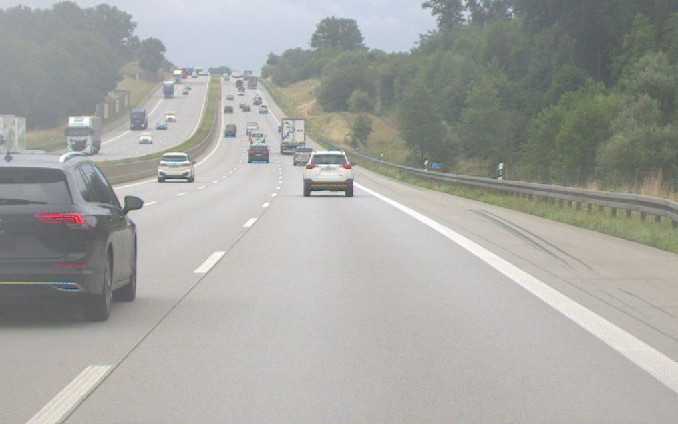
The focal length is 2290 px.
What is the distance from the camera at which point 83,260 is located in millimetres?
17264

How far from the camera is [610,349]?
1761 cm

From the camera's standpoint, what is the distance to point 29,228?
17.1 m

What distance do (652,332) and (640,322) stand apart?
105 centimetres

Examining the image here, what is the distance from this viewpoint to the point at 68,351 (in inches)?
671

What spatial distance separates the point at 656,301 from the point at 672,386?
8486mm

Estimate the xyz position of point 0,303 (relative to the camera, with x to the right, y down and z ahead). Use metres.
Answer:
(-2.53, 0.68, 17.07)

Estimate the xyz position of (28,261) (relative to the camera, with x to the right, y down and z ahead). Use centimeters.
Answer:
(-232, 37, 1709)

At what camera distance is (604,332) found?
1928 centimetres

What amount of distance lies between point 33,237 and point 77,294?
1.76 feet

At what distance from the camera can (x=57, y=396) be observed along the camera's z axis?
14.0 m

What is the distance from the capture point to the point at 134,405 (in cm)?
1363

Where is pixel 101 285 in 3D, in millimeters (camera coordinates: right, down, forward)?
(-1855, 568, 17921)

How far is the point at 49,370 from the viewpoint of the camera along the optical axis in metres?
15.7

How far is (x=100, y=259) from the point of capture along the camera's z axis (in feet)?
58.4
